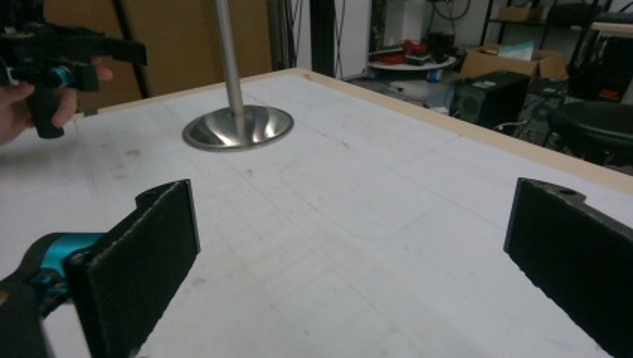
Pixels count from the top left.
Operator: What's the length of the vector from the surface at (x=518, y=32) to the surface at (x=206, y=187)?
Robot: roughly 3459 mm
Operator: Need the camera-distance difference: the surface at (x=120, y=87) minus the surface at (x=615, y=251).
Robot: The gap is 1601 mm.
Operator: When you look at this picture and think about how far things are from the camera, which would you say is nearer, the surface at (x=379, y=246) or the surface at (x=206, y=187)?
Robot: The closer one is the surface at (x=379, y=246).
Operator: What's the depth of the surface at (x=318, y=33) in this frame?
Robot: Somewhere near 1410 mm.
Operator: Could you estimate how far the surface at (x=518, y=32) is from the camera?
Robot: Somewhere near 2877 mm.
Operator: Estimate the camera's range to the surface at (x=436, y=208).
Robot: 282 mm or so.
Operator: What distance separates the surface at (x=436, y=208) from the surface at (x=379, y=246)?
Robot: roughly 73 mm
